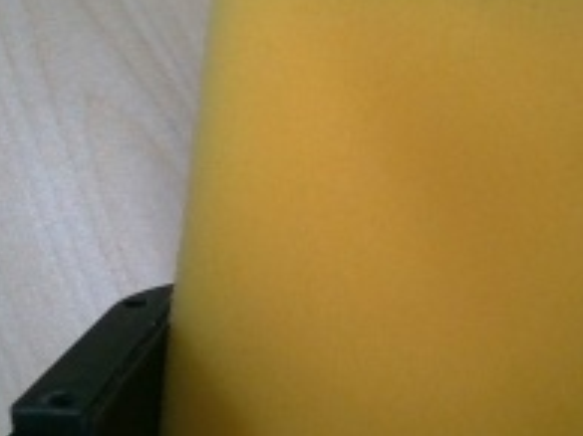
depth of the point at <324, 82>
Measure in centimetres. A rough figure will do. About 9 cm from the camera.
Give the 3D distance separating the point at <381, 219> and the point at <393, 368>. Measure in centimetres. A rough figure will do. Best guess: 2 cm.
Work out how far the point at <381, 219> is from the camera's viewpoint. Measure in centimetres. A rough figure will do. Maybe 8 cm.
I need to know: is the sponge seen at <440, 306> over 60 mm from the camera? yes
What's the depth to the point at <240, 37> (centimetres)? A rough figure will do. 9 cm from the camera.
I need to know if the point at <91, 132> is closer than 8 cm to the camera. no
